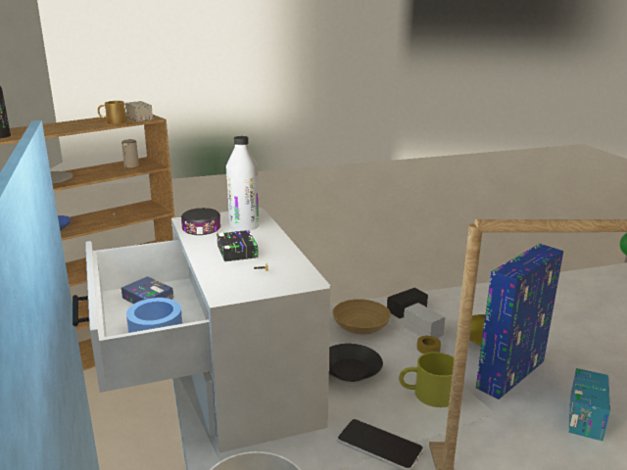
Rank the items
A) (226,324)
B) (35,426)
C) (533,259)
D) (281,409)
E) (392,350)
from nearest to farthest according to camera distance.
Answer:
(35,426) < (226,324) < (281,409) < (533,259) < (392,350)

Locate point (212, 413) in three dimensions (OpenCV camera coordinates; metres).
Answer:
(-0.187, 0.329, 1.105)

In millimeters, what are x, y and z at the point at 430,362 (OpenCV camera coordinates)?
(248, 272, 1300)

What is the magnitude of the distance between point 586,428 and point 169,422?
5.748 feet

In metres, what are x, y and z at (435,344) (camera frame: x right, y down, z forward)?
(0.284, 0.255, 1.426)

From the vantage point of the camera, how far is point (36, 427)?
0.867 metres

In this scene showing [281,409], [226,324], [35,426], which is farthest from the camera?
[281,409]

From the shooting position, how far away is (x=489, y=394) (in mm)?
1283

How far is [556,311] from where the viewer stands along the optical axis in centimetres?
161.4

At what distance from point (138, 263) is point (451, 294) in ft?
2.810

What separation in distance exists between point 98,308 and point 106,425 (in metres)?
1.580

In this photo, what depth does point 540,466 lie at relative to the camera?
1.098m

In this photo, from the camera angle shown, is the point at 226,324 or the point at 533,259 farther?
the point at 533,259

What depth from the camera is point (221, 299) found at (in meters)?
1.022

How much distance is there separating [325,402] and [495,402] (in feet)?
1.200

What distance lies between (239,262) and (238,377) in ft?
0.719

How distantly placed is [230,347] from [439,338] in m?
0.638

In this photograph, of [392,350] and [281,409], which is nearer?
[281,409]

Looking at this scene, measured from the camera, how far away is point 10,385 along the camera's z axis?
73.6 cm

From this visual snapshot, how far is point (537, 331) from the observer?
131.7cm

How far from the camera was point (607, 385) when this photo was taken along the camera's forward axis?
3.951ft

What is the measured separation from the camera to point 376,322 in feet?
5.048

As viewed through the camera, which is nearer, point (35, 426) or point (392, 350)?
point (35, 426)
